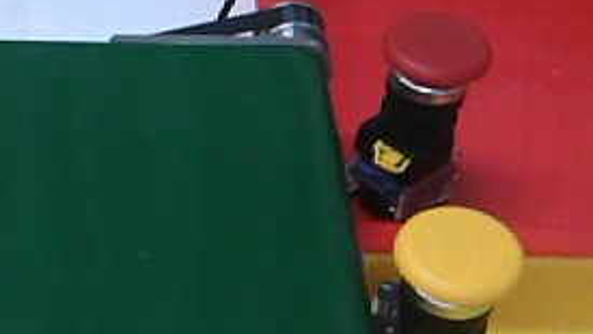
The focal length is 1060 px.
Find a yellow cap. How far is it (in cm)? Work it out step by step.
Position in the image: (460, 259)
Edge pixels: (416, 213), (501, 298)
Span in pixels = √((501 − 416)² + (298 − 213)²) = 120 px
Physical span ≈ 3.7 cm
Depth = focal length × physical span ÷ span in pixels = 1060 × 3.7 ÷ 120 = 32.7 cm
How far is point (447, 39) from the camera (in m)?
0.374
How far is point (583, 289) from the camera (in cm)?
38.3
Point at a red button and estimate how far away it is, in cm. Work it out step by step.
Position in the image: (436, 50)
Edge pixels: (384, 50), (490, 50)
Span in pixels = 490 − 384 = 106 px
Physical span ≈ 3.7 cm
Depth = focal length × physical span ÷ span in pixels = 1060 × 3.7 ÷ 106 = 37.0 cm
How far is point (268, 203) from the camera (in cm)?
33.2
